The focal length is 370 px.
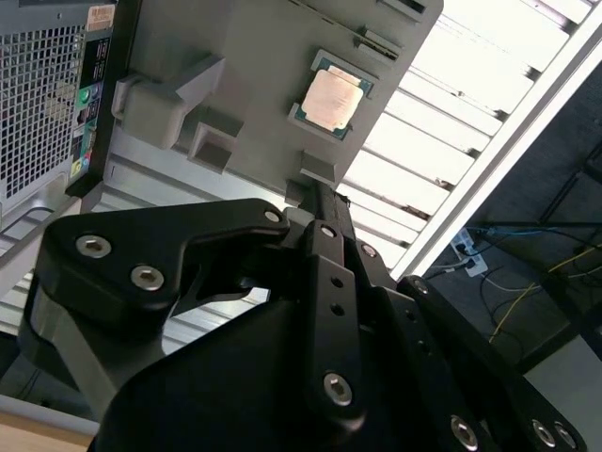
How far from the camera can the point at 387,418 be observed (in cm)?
6.9

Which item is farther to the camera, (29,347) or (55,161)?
(55,161)

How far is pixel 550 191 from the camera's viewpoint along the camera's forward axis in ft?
4.065

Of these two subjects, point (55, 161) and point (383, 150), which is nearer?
point (55, 161)

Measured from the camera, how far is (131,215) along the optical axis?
0.277 feet

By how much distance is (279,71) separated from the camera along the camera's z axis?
12.43 inches

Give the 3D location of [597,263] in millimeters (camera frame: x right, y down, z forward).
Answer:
(1123, 147, 1386)

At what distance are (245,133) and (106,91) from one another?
0.125 meters

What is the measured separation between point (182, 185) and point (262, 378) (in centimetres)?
34.5

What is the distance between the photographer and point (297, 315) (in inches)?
3.34

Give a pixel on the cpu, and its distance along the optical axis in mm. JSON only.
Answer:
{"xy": [331, 100], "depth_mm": 313}

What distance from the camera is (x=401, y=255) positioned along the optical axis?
420mm

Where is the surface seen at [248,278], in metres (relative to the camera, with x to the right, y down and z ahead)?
(-0.015, 0.016, 0.109)

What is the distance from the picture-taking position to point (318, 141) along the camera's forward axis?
347mm

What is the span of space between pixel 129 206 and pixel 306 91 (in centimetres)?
22.6

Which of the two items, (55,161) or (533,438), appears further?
(55,161)

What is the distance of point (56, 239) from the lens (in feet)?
0.227

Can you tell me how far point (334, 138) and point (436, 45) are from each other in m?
0.113

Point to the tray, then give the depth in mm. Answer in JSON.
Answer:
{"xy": [245, 56], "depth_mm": 311}
